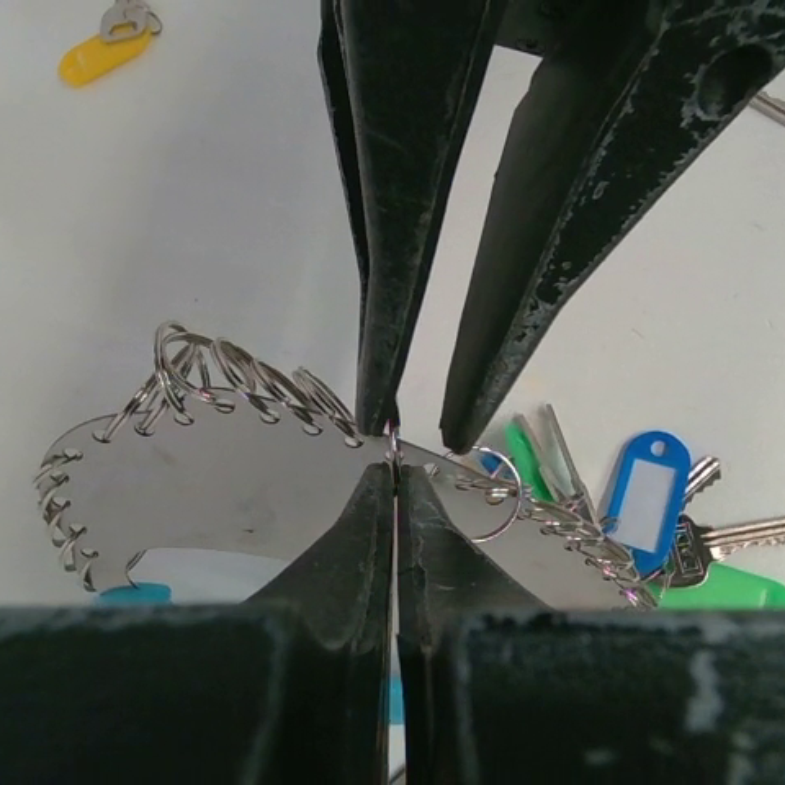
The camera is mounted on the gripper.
### If a robot misplaced the blue tag at <653, 470> onto the yellow-tagged key at <95, 58>'s location, which direction in the image fixes it, left or right?
Right

### Would it be false to say the yellow-tagged key at <95, 58> is to the left of the blue tag at <653, 470> from the camera's view?
No

### In a Cartesian frame with y pointing up over the image, would subtracting the y of the yellow-tagged key at <95, 58> from the y of the blue tag at <653, 470> give a positive or negative number?
Negative

